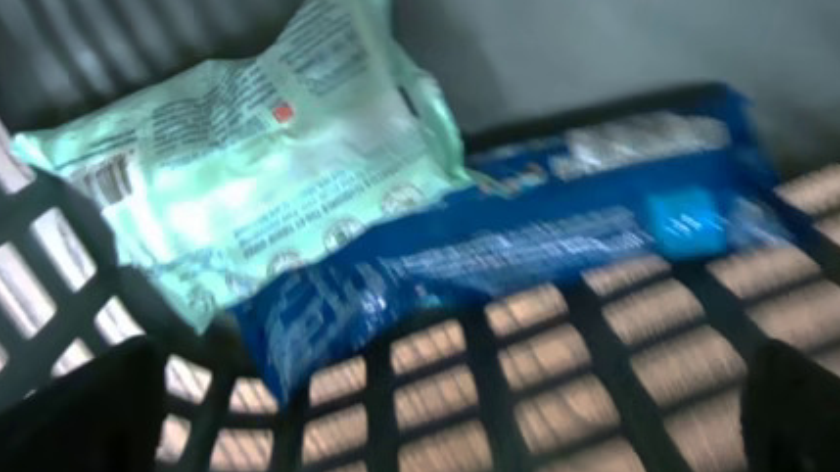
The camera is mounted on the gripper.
**Question:** With the origin at the blue packet at (651, 183) and x increasing to the right in the image, is the black barcode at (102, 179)'s x coordinate positive or negative?
**Answer:** negative

**Question:** Suppose a caption reads 'the blue packet at (651, 183) appears on the right side of the black barcode'. Is the caption in error?
**Answer:** no

